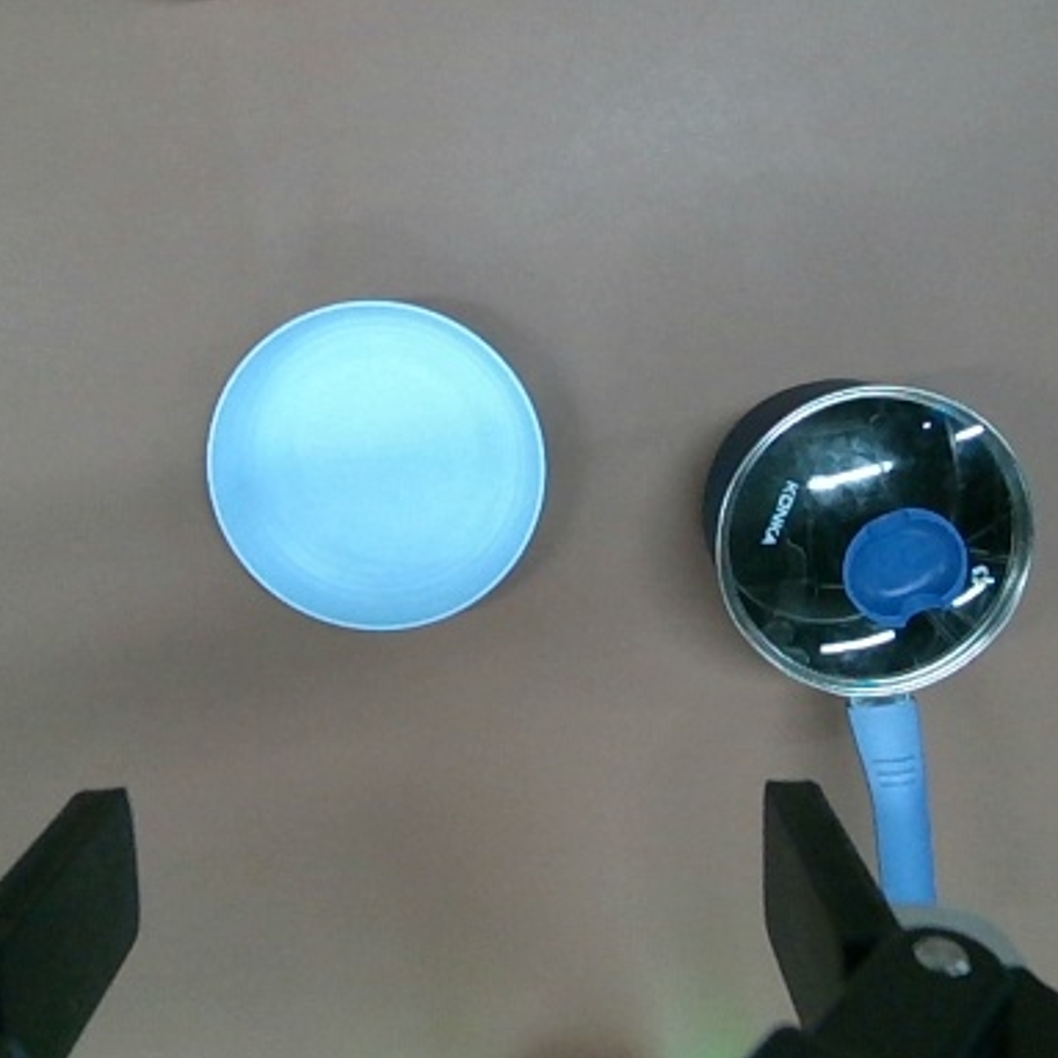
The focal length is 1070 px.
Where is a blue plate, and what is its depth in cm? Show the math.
Pixel: (377, 446)
Opposite edges: (208, 465), (542, 465)
Apparent size = 542 - 208 = 334 px
True size ≈ 20.0 cm
Distance = focal length * true size / apparent size = 1070 * 20.0 / 334 = 64.1 cm
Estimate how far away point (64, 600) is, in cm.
66.8
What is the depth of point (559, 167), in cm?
63.0
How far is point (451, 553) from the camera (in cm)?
65.9
